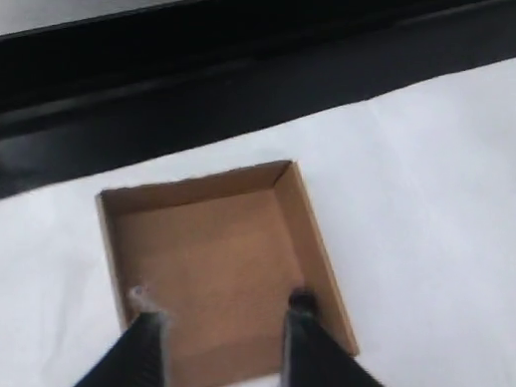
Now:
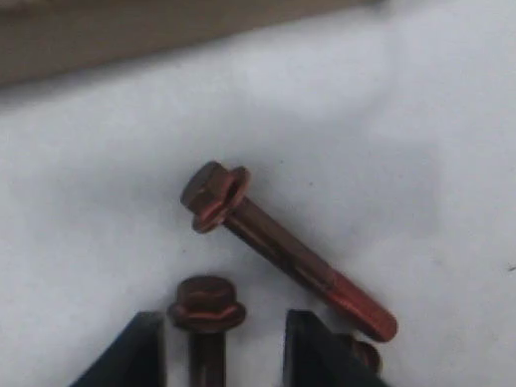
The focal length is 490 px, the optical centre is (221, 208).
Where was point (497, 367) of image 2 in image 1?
out of view
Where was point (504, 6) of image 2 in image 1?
[380, 323]
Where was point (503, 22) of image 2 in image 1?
[380, 330]
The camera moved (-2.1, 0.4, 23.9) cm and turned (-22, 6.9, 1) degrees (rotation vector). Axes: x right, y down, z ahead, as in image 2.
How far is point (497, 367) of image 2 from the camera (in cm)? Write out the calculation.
In image 1: out of view, so can't triangulate
Depth by eye ~ 17.8 cm
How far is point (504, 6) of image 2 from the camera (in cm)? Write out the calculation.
In image 1: (380, 323)
Lens distortion: small
Corrected for the turn = (380, 323) rotated by (22, -6.9, -1) degrees = (315, 129)
Disparity in x = 315 - 504 = -189 px
Pixels from centre = 315 - 221 = 94 px
Depth = (focal length * move right - pixels from centre * move ahead) / disparity = (490 * (-2.1) - 94 * 23.9) / (-189) = (-1029 - 2246.6) / (-189) = -3275.6 / (-189) = 17.3 cm
